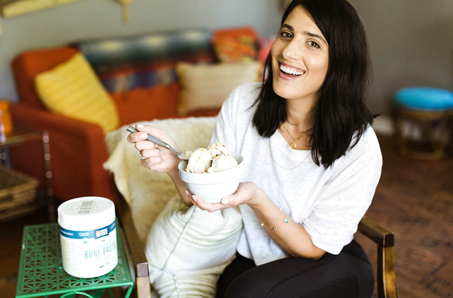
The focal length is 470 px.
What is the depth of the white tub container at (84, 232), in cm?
103.8
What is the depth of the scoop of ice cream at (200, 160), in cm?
103.6
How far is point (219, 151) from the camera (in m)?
1.079
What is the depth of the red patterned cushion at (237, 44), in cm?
372.3
